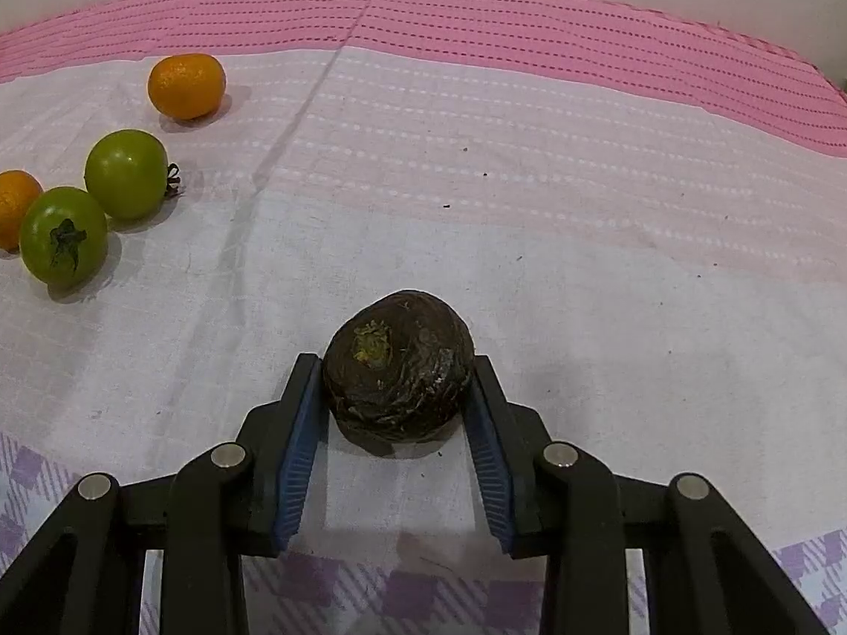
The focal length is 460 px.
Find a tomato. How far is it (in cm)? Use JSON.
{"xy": [62, 235], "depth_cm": 12.8}
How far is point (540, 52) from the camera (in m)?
0.257
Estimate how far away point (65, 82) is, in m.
0.253
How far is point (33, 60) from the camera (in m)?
0.296
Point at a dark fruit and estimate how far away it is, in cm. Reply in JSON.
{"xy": [396, 372], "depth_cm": 10.1}
